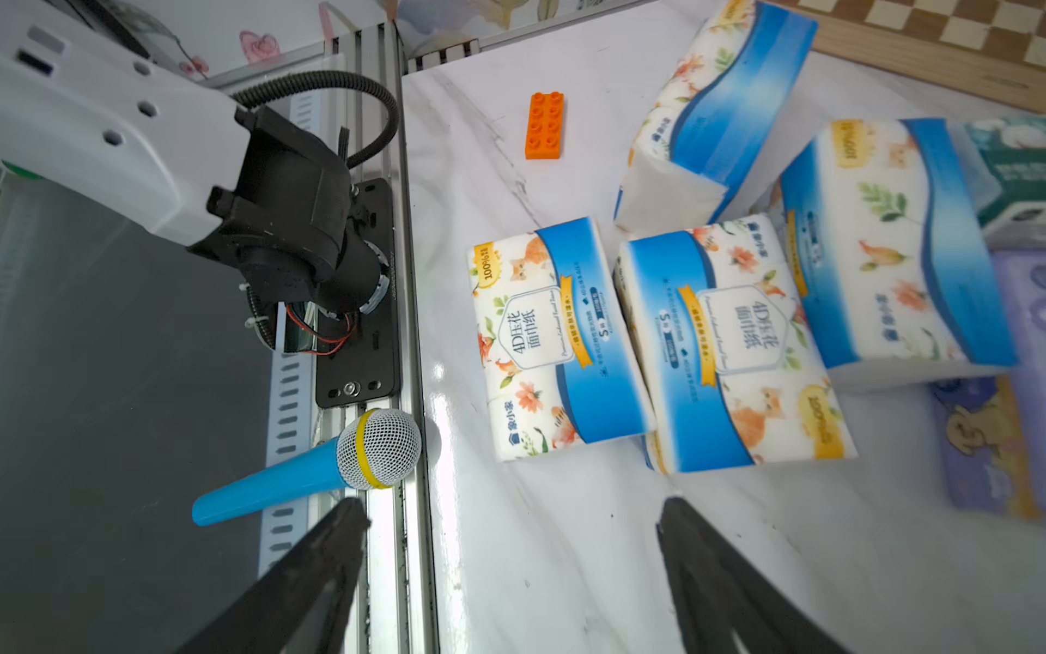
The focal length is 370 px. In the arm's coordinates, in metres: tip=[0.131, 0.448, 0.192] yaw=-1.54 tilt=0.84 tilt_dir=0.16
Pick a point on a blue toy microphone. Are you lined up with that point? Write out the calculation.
Blue toy microphone: pixel (316, 470)
Where the gripper would land if it went straight down: (547, 485)
Error right in the image ≈ -0.158 m
Error up in the image ≈ 0.008 m
Image right, in the arm's axes = (cos(yaw), sin(yaw)) = (cos(-1.54), sin(-1.54)) = (0.031, -1.000)
Image up, in the arm's axes = (-sin(yaw), cos(yaw)) = (1.000, 0.031)
Move = error right × image right + error up × image up = -0.158 × (0.031, -1.000) + 0.008 × (1.000, 0.031) = (0.003, 0.158) m
Target = tip + move = (0.131, 0.448) + (0.003, 0.158) = (0.134, 0.606) m
Length of the move = √(0.003² + 0.158²) = 0.158 m
Lined up (within 0.02 m)? 0.158 ≥ 0.02, so no
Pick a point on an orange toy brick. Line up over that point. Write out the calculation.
Orange toy brick: pixel (544, 126)
Where the gripper would land if it went straight down: (547, 485)
Error right in the image ≈ 0.007 m
Error up in the image ≈ 0.287 m
Image right, in the arm's axes = (cos(yaw), sin(yaw)) = (cos(-1.54), sin(-1.54)) = (0.031, -1.000)
Image up, in the arm's axes = (-sin(yaw), cos(yaw)) = (1.000, 0.031)
Move = error right × image right + error up × image up = 0.007 × (0.031, -1.000) + 0.287 × (1.000, 0.031) = (0.287, 0.002) m
Target = tip + move = (0.131, 0.448) + (0.287, 0.002) = (0.418, 0.450) m
Length of the move = √(0.287² + 0.002²) = 0.287 m
Lined up already (within 0.02 m)? 0.287 ≥ 0.02, so no
